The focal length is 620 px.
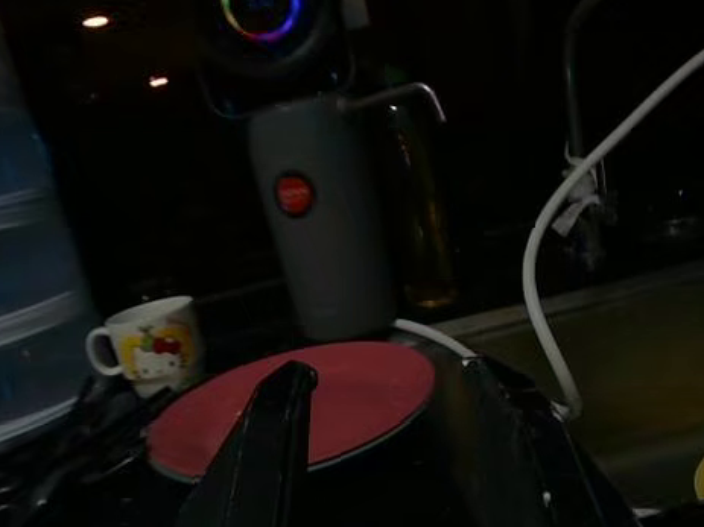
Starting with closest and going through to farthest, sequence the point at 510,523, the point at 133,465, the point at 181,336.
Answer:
the point at 510,523 → the point at 133,465 → the point at 181,336

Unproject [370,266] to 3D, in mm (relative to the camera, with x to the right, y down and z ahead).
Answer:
(18, 3, 638)

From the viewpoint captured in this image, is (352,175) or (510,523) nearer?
(510,523)

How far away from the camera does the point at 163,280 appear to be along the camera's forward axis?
0.748 metres

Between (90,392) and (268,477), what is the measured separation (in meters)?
0.584

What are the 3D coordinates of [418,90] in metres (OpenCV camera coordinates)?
(0.057, -0.149, 0.544)

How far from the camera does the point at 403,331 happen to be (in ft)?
2.199

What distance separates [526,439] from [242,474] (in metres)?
0.036

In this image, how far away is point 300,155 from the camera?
1.971ft

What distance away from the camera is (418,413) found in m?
0.398

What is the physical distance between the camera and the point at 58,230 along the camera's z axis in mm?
627

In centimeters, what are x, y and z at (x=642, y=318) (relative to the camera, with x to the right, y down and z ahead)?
(31.2, 5.9, 66.8)

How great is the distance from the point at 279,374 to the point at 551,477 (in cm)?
4.6

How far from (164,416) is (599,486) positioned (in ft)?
1.503

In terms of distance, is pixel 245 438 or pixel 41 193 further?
pixel 41 193

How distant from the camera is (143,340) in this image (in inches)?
22.44

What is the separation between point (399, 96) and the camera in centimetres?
56.9

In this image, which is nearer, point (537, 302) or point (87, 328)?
point (537, 302)

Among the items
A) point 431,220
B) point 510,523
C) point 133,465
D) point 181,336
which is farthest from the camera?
point 431,220

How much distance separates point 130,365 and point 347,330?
8.46 inches

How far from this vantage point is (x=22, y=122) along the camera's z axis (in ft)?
2.023

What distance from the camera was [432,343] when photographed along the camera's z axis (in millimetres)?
655

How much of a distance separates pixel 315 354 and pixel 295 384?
46.8 cm
